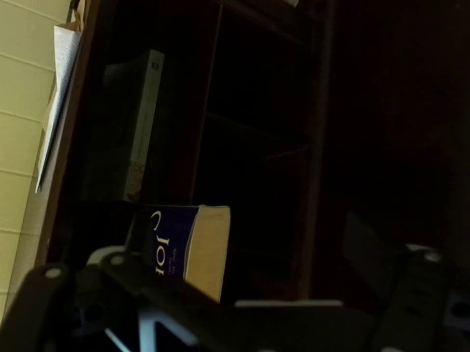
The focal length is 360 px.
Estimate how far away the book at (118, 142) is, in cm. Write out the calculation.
Physical span ≈ 19.3 cm
Endpoints: (108, 200), (133, 59)
Span in pixels = sqrt((133 - 108)^2 + (200 - 59)^2) = 143 px
Depth = focal length * physical span / span in pixels = 360 * 19.3 / 143 = 48.6 cm
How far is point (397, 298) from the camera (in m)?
0.091
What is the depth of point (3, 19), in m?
0.513
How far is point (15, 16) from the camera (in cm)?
52.1
